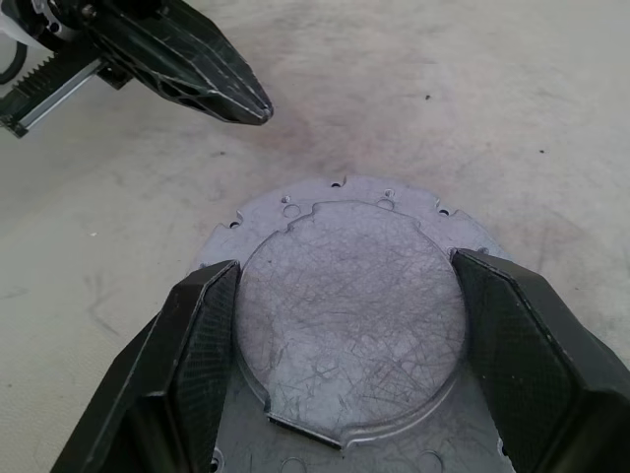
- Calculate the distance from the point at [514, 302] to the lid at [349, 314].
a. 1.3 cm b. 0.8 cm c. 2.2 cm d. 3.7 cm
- d
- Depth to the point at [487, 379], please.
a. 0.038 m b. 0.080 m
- b
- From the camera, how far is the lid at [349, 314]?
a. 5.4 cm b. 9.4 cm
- b
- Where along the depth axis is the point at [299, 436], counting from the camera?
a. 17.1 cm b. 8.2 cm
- b
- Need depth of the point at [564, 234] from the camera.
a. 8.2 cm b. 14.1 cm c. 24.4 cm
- b
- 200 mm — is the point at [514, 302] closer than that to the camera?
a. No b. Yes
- b
